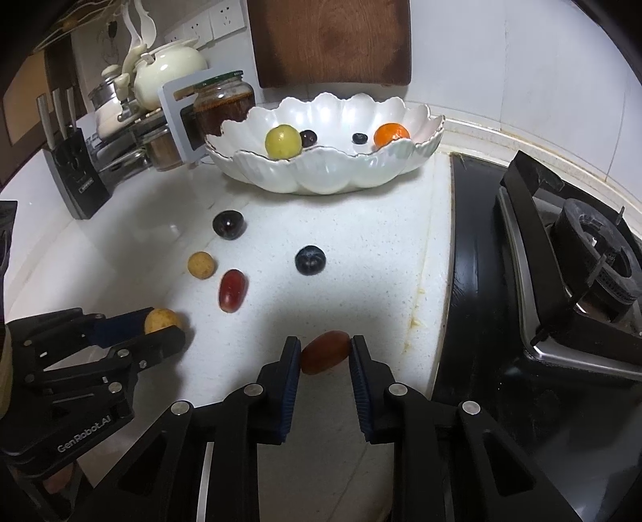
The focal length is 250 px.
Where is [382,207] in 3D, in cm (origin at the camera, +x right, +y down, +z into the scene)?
(5.4, -6.3, 21.9)

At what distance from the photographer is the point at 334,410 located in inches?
4.57

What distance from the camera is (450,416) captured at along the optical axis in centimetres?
6.5

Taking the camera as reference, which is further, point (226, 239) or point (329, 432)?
point (226, 239)

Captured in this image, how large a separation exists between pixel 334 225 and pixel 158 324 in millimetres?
157

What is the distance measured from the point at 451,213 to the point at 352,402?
0.611 ft

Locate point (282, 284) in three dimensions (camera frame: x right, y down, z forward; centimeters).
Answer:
(-3.0, 0.6, 17.4)

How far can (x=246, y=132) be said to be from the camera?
300 millimetres

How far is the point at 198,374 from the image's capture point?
0.133 metres

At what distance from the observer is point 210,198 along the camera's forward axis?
273 millimetres

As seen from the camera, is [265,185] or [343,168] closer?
[343,168]

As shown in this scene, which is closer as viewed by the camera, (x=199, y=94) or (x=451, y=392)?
(x=451, y=392)

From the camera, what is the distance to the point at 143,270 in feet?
0.672

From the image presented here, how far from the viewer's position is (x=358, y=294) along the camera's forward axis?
6.36 inches

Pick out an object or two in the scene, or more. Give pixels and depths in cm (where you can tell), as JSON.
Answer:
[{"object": "black gas stove", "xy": [562, 273]}, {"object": "dark red oval fruit", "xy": [326, 351], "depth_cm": 11.8}]

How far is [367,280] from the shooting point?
6.61 inches

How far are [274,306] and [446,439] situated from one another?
0.129 metres

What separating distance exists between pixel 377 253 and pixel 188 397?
16.5 centimetres
